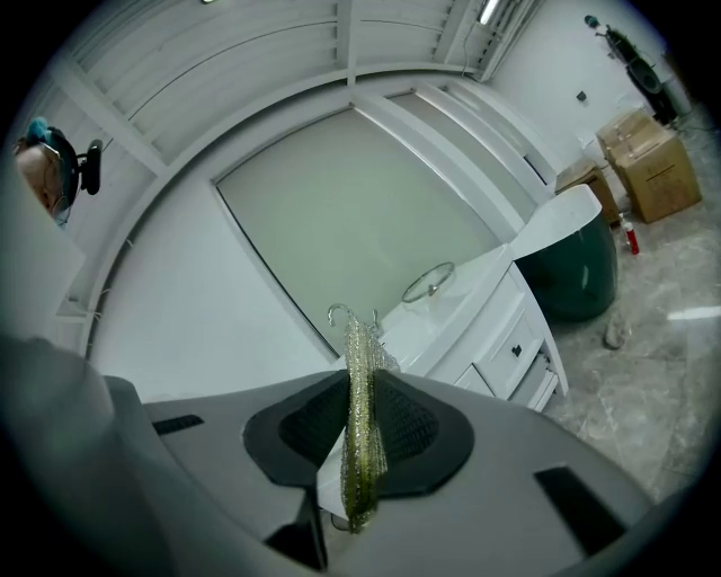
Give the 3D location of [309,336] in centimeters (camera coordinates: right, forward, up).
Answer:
(-26.5, 80.7, -25.0)

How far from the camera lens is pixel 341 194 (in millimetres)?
1125

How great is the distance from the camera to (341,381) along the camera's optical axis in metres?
0.096

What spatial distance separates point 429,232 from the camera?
1.128m

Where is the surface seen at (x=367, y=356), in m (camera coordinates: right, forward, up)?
(0.004, 0.114, -0.050)

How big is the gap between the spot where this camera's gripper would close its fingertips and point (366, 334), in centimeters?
2.7

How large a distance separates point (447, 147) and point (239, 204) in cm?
173.4

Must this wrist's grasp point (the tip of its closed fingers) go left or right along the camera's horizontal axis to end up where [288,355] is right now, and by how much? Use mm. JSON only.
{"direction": "left", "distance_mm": 360}

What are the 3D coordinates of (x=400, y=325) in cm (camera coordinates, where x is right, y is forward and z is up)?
(17.5, 75.6, -17.8)

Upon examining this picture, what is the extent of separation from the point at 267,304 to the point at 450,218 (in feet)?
4.488

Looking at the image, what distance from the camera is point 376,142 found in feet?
4.112

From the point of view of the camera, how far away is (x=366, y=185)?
3.791 feet

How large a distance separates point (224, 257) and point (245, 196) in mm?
592

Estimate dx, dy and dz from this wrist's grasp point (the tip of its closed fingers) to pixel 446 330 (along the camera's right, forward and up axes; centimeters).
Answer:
(21.7, 28.3, -5.8)

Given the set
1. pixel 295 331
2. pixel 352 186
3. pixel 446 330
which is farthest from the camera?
pixel 352 186

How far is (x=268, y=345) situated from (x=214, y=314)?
0.378m

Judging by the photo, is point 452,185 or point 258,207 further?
point 452,185

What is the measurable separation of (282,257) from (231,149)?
1.175 m

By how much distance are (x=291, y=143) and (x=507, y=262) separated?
1794 millimetres

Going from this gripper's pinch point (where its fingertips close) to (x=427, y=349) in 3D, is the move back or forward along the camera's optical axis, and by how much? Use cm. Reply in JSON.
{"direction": "forward", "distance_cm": 26.9}

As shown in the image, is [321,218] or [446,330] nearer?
[446,330]

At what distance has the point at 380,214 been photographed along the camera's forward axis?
1.119 meters

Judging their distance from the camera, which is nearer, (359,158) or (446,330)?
(446,330)

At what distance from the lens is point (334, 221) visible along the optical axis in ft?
3.557

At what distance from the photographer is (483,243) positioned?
3.808 ft

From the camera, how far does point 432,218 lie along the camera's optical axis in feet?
3.778

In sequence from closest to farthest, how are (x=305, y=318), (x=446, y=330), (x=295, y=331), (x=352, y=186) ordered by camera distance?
(x=446, y=330), (x=295, y=331), (x=305, y=318), (x=352, y=186)
